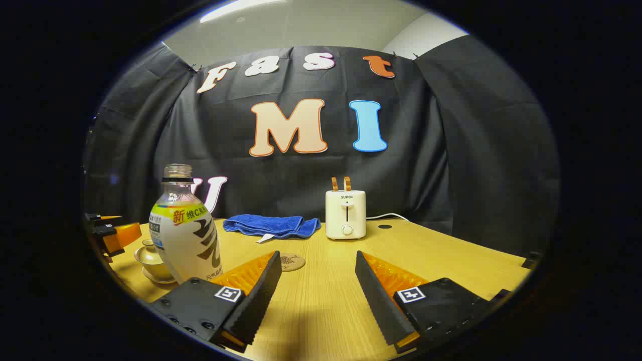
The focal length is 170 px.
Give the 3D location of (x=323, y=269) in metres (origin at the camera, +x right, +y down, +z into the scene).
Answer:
(0.003, 0.211, 0.302)

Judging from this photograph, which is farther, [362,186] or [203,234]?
[362,186]

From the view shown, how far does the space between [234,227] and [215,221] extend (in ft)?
0.73

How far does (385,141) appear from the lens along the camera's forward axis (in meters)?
0.75

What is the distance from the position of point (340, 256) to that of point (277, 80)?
98.9cm

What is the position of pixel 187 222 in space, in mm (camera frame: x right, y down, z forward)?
(-104, 34, 89)

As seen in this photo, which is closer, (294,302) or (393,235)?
(294,302)

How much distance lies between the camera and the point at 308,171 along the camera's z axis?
75.0cm

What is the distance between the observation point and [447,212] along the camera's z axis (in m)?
0.76

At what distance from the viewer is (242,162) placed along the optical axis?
76.0cm

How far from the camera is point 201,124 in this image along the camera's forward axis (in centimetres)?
74.0

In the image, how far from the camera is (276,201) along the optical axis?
0.78 meters

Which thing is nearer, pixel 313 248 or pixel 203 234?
pixel 203 234

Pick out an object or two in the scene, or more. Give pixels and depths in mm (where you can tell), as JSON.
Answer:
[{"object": "coaster", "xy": [293, 261], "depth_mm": 331}, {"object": "lidded teacup", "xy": [151, 257]}, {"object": "bottle", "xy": [185, 235]}]

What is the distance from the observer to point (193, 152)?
2.457 feet

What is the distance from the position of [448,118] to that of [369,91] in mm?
514

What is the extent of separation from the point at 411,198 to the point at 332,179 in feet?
1.59

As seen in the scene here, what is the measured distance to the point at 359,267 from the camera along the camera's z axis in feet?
0.43
